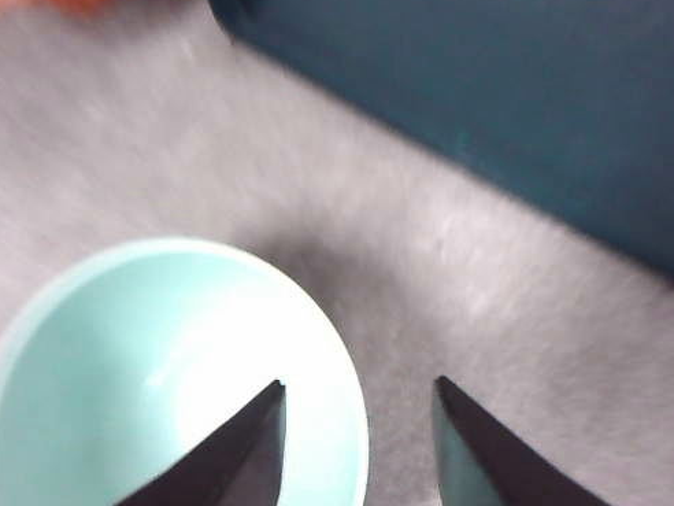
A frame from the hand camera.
Prompt: At what distance from the camera does the tray at (x=523, y=88) appear? Tell me briefly.
Response: Its depth is about 22.8 cm.

Prompt: At what distance from the camera does pixel (x=250, y=199) appear? Tell me briefly.
Response: Its depth is about 24.8 cm.

Prompt: At what distance from the camera does pixel (x=371, y=205) appear? Tell me briefly.
Response: Its depth is about 23.7 cm.

Prompt: At what distance from the camera does pixel (x=506, y=284) appear? Tell me briefly.
Response: Its depth is about 22.0 cm.

Prompt: At what distance from the camera does pixel (x=660, y=412) appear? Tell me briefly.
Response: Its depth is about 20.2 cm.

Prompt: At what distance from the camera does pixel (x=581, y=479) appear? Tell me briefly.
Response: Its depth is about 20.3 cm.

Prompt: Need depth of pixel (x=34, y=81) from the camera. Tell me briefly.
Response: About 28.0 cm.

Prompt: Depth to pixel (x=558, y=167), please. Tell me briefly.
Response: Roughly 22.0 cm from the viewpoint.

